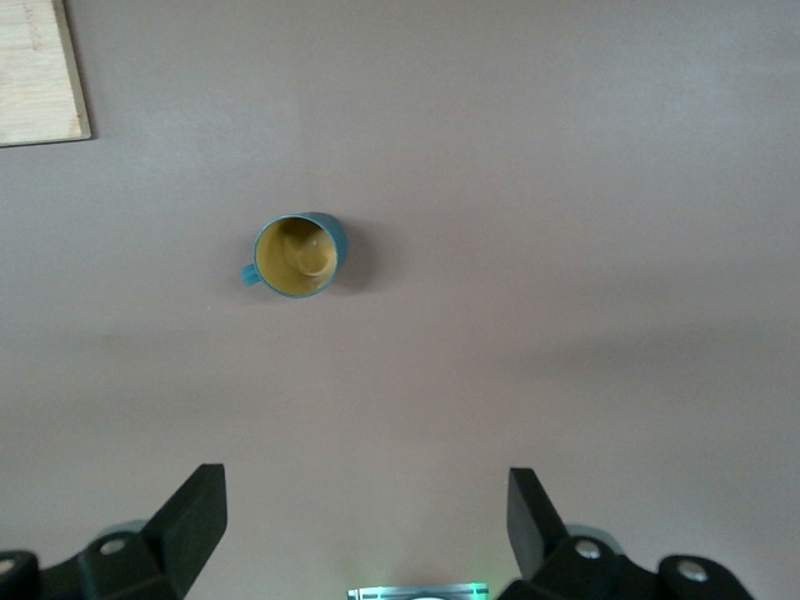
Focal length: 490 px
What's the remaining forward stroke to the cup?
40.8 centimeters
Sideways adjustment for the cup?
left: 10.7 centimeters
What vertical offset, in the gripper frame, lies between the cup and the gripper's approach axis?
up: 7.4 centimeters
